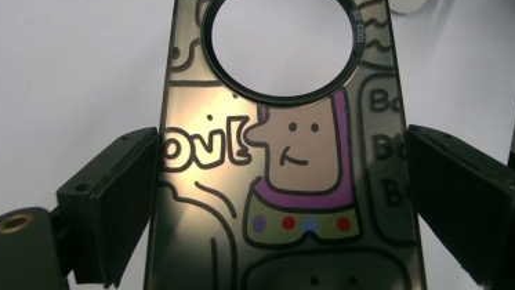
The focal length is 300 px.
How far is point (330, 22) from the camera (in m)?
0.283
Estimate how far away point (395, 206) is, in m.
0.084
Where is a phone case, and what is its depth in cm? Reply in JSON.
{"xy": [283, 213], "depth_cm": 8.0}
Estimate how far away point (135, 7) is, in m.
0.277
